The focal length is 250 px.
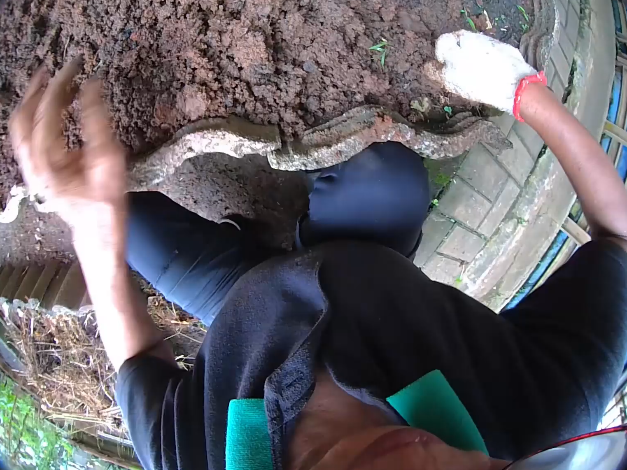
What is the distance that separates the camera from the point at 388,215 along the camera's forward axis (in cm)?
23.7

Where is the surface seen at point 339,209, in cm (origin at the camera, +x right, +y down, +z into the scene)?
(2.7, -2.6, 25.5)

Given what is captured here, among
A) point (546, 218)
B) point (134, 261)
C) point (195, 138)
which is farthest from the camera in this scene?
point (546, 218)

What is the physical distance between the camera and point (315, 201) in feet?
0.95

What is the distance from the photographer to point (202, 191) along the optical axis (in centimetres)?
54.9

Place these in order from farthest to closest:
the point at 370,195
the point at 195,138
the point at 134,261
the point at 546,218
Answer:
1. the point at 546,218
2. the point at 134,261
3. the point at 370,195
4. the point at 195,138

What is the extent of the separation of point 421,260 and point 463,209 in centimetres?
19.7

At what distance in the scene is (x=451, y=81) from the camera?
0.19 meters

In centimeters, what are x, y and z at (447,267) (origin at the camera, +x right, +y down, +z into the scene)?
(43.8, 10.8, 74.2)

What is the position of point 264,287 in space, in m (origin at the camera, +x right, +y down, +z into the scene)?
(-0.047, 0.051, 0.235)

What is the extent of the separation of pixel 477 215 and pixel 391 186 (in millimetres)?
587

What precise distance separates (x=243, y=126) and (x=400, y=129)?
5.84 inches

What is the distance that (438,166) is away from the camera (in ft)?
1.86

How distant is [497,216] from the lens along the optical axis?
0.67 metres

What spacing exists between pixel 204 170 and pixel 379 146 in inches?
16.94

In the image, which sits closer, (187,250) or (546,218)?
(187,250)

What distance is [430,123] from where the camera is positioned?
0.27 metres

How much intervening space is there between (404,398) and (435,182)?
58.2 cm

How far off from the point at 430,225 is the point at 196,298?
57.7cm

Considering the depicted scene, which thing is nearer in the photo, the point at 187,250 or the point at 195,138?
the point at 195,138

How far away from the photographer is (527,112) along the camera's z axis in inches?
5.39

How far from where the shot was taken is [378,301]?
18.7cm
